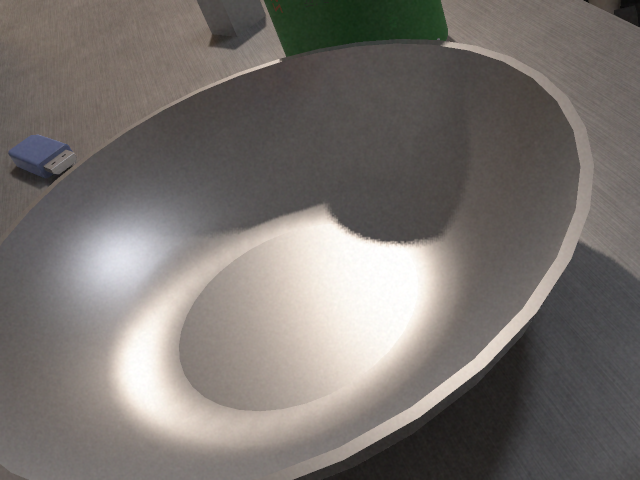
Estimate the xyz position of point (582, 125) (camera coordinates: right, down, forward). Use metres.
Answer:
(0.065, -0.028, 0.191)

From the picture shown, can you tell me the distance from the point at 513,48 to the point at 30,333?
0.218m

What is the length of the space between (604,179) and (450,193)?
4.8 cm

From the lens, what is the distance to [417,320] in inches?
8.41

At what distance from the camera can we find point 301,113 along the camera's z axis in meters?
0.280

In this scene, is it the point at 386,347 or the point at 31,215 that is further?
the point at 31,215

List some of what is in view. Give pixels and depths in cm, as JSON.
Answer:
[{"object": "plug", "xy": [42, 156], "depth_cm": 37.2}]

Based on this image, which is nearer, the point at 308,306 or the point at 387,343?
the point at 387,343

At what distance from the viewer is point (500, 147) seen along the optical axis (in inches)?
8.95

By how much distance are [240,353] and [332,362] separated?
0.102 ft

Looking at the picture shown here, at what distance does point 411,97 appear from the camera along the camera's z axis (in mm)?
259

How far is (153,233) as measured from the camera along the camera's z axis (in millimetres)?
272

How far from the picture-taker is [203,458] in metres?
0.195

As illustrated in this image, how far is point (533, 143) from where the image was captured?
8.37 inches

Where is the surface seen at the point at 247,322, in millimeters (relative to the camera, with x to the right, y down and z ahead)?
(-22, 26, 237)

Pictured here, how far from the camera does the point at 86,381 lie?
0.225 metres

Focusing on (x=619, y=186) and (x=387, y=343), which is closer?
(x=387, y=343)

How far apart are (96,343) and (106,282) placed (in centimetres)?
2.6
